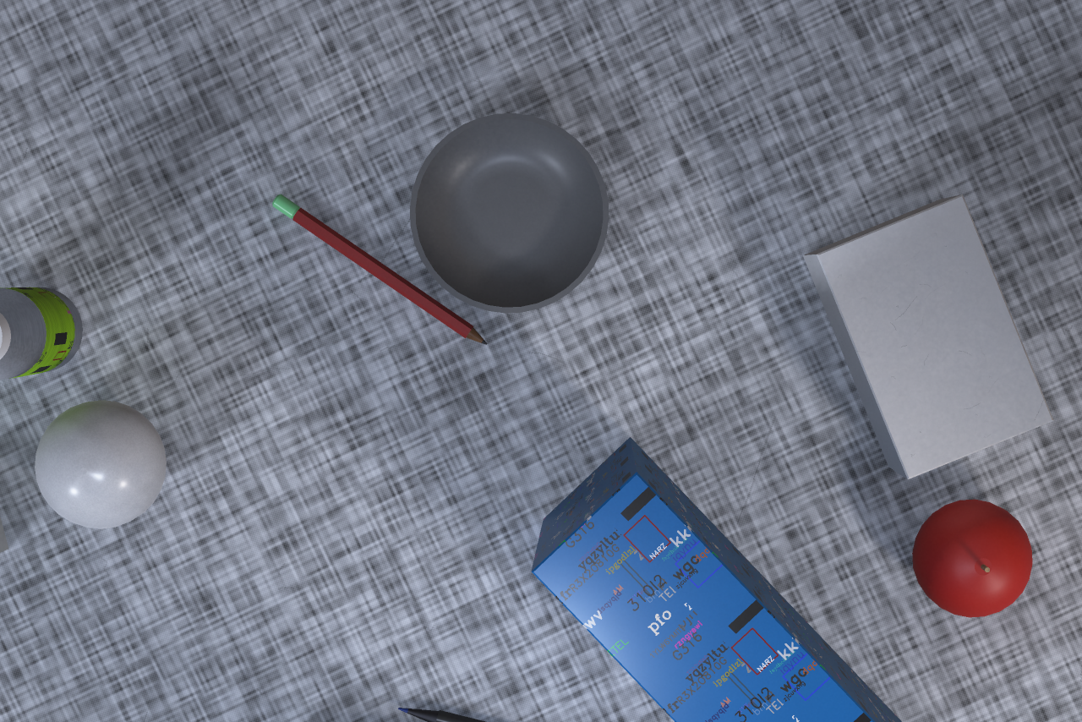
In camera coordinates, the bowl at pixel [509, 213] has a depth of 985mm.
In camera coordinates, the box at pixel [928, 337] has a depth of 923mm.
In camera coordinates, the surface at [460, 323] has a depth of 985mm.
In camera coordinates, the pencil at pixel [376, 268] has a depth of 985mm.
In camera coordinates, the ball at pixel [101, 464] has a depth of 936mm.
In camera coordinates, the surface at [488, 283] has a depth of 982mm.
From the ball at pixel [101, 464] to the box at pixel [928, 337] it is 419mm.
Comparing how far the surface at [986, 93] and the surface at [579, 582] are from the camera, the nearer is the surface at [579, 582].
